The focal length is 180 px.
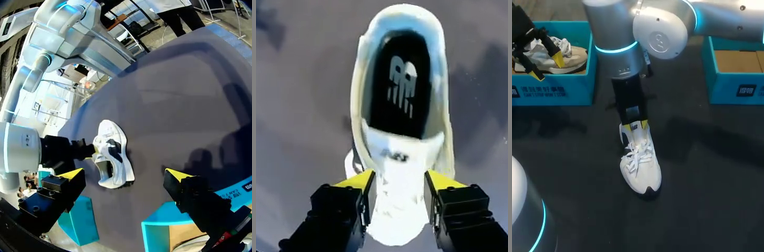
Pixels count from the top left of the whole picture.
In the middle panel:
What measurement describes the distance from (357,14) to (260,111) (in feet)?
0.627

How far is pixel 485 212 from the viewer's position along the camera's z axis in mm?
69

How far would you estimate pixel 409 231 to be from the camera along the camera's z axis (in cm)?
20.0

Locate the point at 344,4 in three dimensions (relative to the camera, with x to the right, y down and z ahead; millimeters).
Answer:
(-52, -149, 182)

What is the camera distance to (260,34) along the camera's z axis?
18.8 cm

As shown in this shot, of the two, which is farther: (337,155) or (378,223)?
(337,155)

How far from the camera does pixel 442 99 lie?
128 mm

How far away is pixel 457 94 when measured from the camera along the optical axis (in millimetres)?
214

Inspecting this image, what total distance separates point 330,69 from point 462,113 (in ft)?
0.586

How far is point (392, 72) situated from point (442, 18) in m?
0.107

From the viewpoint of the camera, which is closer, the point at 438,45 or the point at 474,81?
the point at 438,45

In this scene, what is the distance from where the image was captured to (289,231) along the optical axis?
11.10 inches

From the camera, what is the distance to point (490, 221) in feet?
0.206

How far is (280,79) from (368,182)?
0.190m

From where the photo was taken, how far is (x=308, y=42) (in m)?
0.195

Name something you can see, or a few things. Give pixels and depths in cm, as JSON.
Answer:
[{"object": "insole", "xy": [402, 88], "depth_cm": 17.3}]

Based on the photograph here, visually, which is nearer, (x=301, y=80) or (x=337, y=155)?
(x=301, y=80)

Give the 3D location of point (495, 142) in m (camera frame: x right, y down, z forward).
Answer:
(0.172, 0.029, 0.233)
